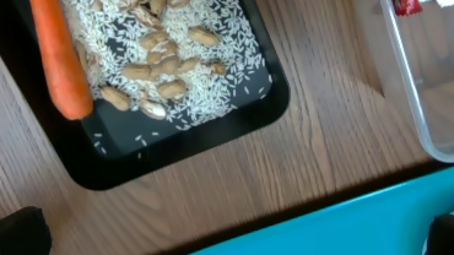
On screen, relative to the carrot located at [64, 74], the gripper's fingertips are lower.
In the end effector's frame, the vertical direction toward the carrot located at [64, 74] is down.
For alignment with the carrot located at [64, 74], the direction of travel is left.
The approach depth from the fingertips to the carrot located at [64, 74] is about 210 millimeters.
